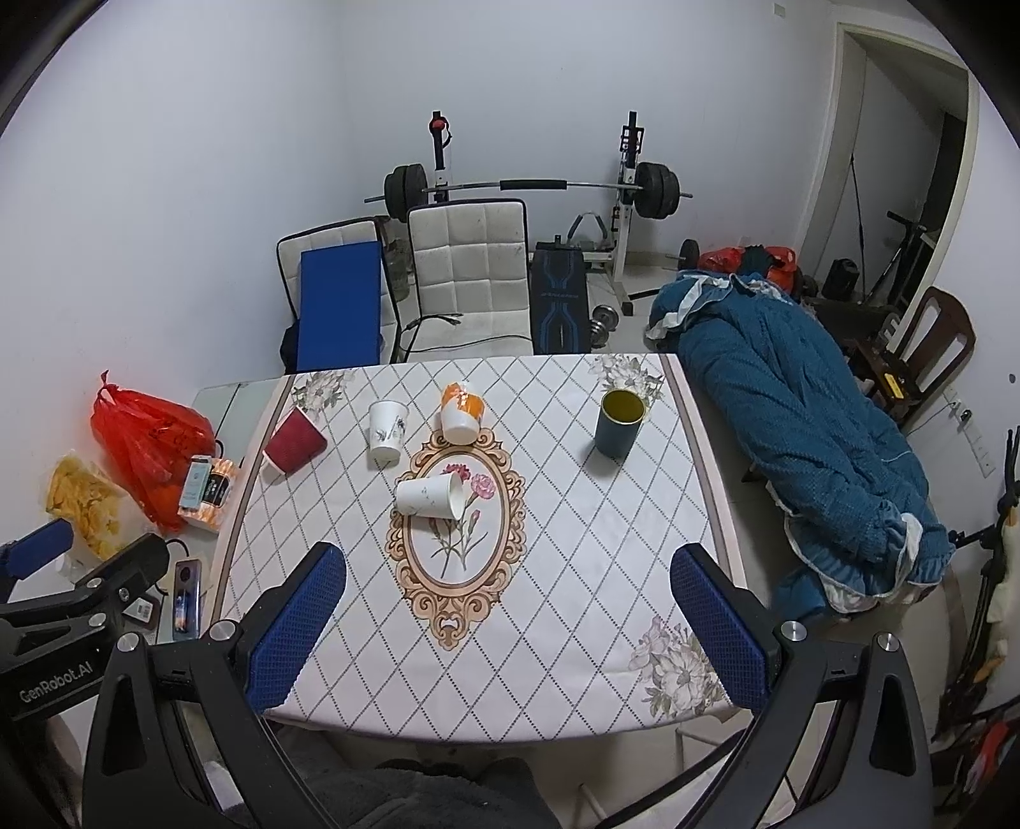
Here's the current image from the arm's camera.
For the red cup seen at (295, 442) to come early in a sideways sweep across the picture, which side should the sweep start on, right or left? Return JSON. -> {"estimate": "left"}
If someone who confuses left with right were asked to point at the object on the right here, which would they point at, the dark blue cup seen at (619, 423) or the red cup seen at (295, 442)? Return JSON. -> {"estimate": "the red cup"}
